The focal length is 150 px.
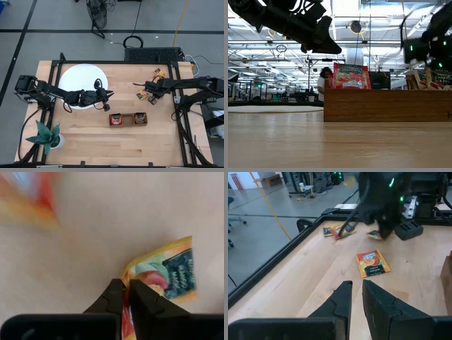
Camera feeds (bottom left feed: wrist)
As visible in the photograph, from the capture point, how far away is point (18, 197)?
0.084 m

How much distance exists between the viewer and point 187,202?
10.6cm

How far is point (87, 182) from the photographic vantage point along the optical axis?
90mm

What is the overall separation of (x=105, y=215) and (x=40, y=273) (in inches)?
2.25

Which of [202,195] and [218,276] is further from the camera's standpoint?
[218,276]

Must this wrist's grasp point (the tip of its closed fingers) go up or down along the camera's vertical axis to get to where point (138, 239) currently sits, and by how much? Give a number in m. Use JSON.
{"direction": "up", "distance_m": 0.031}

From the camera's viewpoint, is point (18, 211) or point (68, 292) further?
point (68, 292)

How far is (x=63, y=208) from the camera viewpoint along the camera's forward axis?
91 mm

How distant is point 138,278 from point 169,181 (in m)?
0.068

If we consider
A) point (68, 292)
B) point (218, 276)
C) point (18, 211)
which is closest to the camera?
point (18, 211)

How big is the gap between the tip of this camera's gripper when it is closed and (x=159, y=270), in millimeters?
27

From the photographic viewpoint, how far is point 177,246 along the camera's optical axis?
109mm

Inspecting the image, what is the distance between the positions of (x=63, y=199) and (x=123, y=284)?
6.2cm

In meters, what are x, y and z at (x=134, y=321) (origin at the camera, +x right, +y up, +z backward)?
(0.012, -0.037, -0.085)

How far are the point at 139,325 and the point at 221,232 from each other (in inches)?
3.91

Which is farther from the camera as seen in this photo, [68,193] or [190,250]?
[190,250]

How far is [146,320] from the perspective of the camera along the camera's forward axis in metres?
0.065

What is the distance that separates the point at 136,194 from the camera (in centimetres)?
9.8

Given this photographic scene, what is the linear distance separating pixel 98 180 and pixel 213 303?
142 millimetres

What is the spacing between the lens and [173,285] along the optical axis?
0.115 metres

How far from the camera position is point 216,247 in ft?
0.399

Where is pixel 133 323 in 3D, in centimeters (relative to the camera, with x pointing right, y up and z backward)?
(1.2, -3.8, -8.7)

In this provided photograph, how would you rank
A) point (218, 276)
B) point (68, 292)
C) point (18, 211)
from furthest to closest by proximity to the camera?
point (218, 276)
point (68, 292)
point (18, 211)

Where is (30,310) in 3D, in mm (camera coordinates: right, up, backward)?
(-57, -38, -104)

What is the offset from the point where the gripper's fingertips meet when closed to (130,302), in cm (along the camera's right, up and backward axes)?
(0.2, -0.9, 1.7)

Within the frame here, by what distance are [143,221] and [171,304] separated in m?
0.058

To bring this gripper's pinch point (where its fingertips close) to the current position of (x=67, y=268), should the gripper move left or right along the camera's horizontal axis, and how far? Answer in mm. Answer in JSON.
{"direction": "left", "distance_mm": 39}
